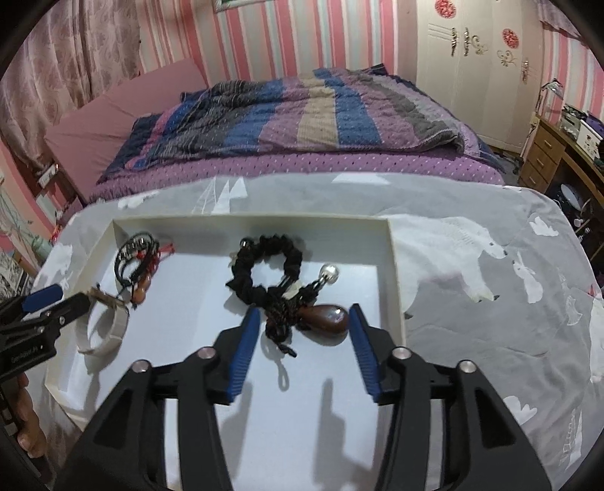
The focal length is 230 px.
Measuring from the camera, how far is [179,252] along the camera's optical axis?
227mm

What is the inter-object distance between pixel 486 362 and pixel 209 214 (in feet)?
0.930

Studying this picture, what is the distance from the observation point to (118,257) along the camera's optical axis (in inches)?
8.29

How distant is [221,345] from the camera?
0.270 ft

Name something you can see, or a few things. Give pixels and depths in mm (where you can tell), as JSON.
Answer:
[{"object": "brown teardrop pendant", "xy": [327, 319], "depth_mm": 161}, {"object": "black beaded bracelet", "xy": [272, 264]}]

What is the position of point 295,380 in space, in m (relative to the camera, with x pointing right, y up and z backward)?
(-0.005, -0.094, -0.146)

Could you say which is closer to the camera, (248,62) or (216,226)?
(216,226)

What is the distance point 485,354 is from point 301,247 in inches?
7.56

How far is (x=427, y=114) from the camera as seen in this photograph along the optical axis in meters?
0.947

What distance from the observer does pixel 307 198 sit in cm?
26.0

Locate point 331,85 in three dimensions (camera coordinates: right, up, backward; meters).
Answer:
(0.213, 1.192, -1.400)

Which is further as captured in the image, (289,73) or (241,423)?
(289,73)

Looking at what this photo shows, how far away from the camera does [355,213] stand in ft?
0.792

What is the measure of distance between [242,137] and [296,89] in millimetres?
711

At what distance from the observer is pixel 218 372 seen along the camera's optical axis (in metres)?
0.069

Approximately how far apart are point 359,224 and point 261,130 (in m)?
0.909

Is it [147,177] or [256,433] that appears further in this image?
[147,177]

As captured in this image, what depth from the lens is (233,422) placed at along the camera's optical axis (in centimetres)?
12.7
